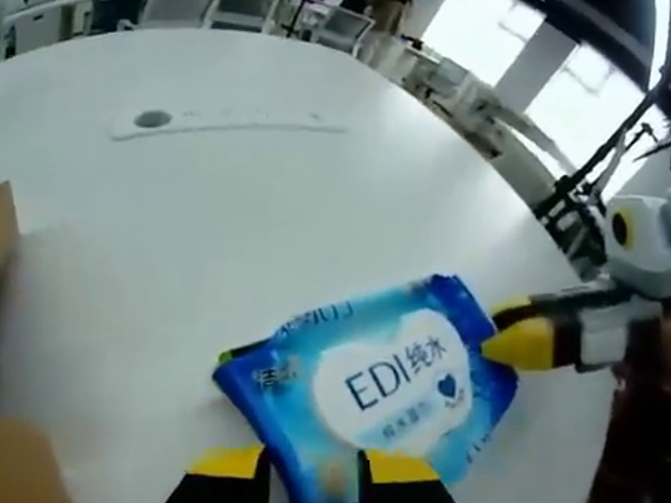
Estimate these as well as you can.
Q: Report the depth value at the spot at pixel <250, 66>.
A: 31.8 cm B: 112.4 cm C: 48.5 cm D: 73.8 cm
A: C
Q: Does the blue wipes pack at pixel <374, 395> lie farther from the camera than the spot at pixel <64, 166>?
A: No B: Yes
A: A
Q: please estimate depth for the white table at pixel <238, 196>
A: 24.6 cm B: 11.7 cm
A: A
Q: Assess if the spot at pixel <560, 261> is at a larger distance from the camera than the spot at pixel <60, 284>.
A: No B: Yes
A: B
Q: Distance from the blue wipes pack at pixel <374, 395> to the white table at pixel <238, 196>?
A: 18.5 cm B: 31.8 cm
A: A
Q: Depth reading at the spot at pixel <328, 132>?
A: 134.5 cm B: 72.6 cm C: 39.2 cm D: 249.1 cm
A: C
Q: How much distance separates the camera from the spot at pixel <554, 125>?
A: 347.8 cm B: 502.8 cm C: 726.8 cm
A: A
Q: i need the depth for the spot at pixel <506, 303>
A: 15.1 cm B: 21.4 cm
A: B
